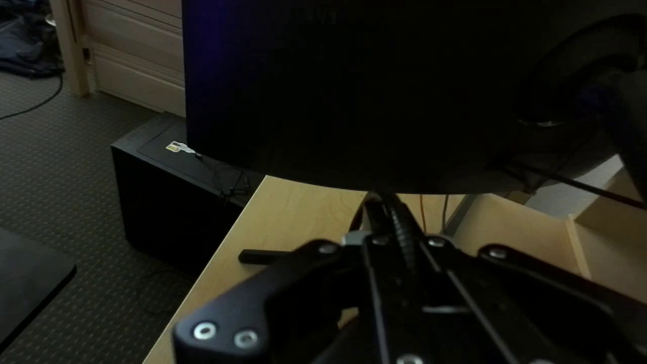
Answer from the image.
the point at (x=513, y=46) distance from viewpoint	33.6 centimetres
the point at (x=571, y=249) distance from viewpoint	74.5 centimetres
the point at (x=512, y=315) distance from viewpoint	8.6 centimetres
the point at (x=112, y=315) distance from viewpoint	114.6 centimetres
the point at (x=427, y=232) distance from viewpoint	65.4 centimetres
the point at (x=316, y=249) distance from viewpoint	11.9 centimetres
